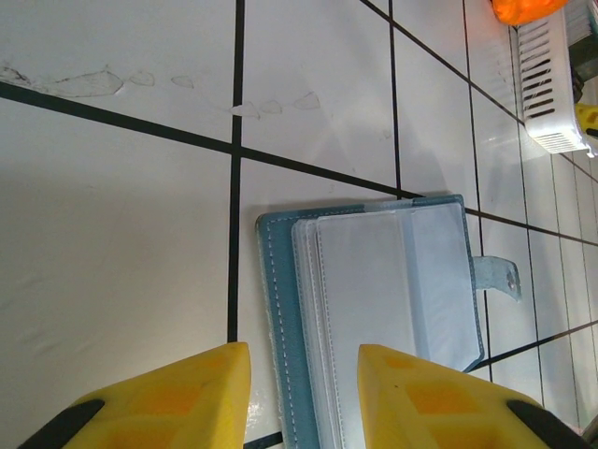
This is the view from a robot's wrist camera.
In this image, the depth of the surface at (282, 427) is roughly 13cm.
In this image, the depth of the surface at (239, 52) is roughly 14cm.
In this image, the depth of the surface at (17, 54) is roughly 9cm.
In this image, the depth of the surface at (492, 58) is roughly 31cm.
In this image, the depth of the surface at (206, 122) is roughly 12cm.
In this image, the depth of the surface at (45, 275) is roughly 9cm.
